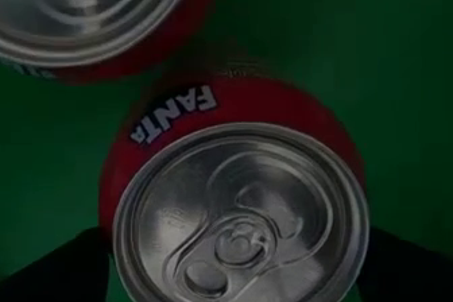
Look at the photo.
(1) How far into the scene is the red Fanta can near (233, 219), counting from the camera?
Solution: Relative to the camera, the red Fanta can near (233, 219) sits at a depth of 9.2 centimeters.
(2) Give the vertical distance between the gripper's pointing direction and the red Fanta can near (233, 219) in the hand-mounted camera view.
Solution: In the wrist camera image, the vertical offset of the red Fanta can near (233, 219) from the gripper's pointing line is 1.5 centimeters up.
